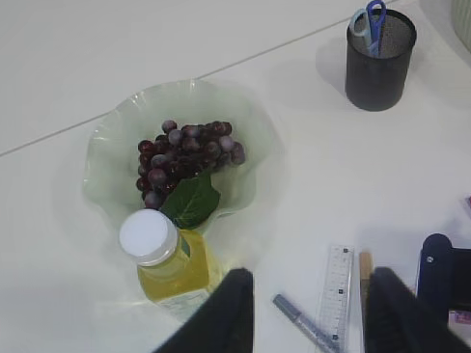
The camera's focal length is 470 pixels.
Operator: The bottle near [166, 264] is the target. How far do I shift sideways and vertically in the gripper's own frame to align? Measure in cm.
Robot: The gripper should go 11.0 centimetres left and 12.6 centimetres down.
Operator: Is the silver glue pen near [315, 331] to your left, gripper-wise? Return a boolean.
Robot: False
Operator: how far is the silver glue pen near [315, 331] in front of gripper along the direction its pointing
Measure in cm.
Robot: 31.2 centimetres ahead.
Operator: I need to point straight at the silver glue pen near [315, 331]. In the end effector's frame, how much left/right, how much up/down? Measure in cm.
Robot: Move 1.0 centimetres right and 26.3 centimetres down.
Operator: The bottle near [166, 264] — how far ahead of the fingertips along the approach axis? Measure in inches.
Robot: 8.8 inches more.
